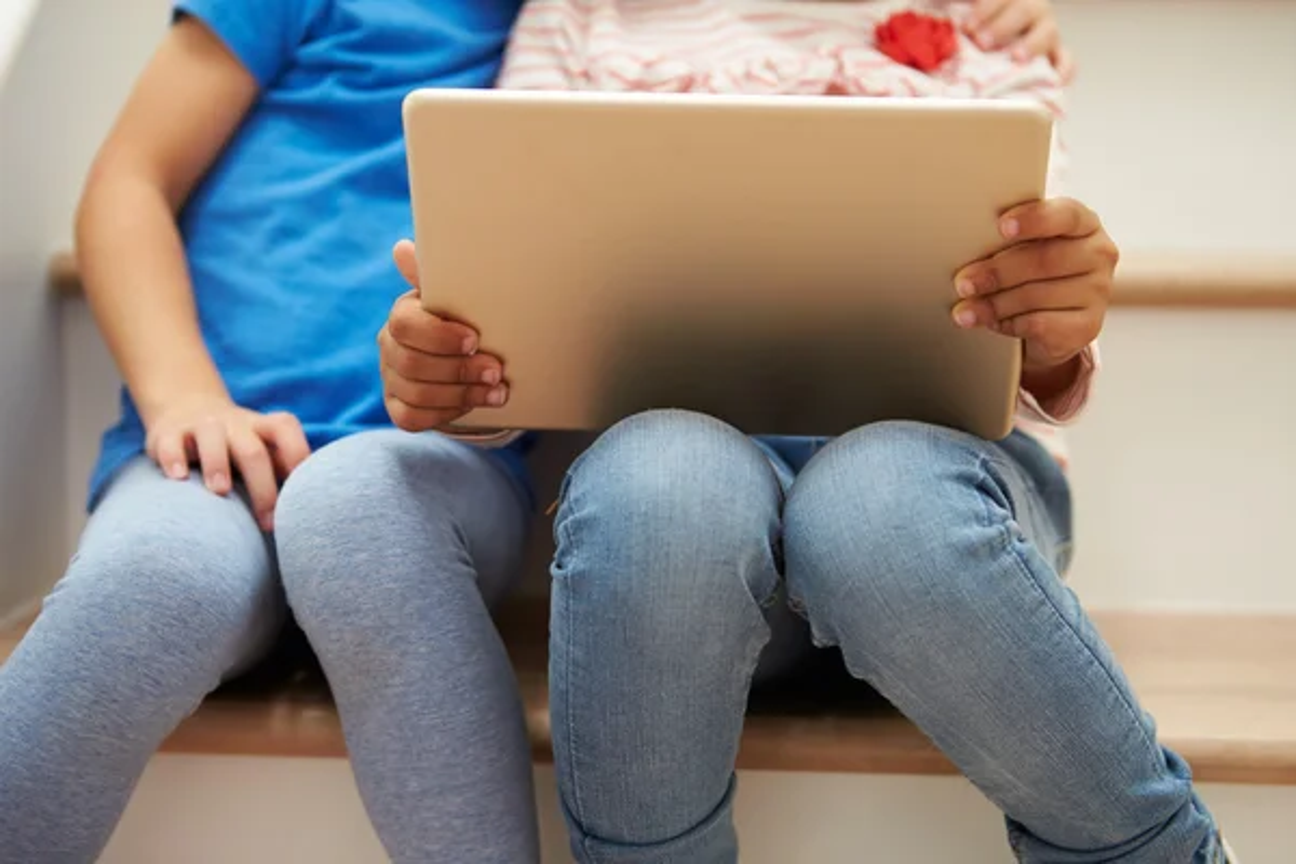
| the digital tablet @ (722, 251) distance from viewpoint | 85.7 cm |
